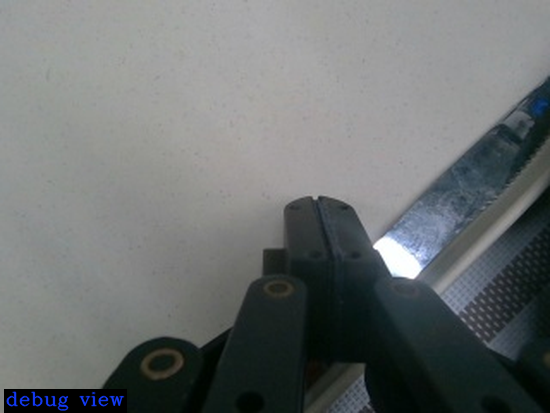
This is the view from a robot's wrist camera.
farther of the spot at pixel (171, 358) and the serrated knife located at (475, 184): serrated knife located at (475, 184)
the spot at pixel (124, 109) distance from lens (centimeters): 12.8
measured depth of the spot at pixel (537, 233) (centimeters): 11.0
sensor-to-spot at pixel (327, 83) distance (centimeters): 12.2
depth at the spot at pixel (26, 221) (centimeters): 12.5
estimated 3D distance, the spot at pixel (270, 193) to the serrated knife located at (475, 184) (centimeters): 6.2
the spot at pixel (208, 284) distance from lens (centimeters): 11.6
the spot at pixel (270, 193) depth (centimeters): 11.9
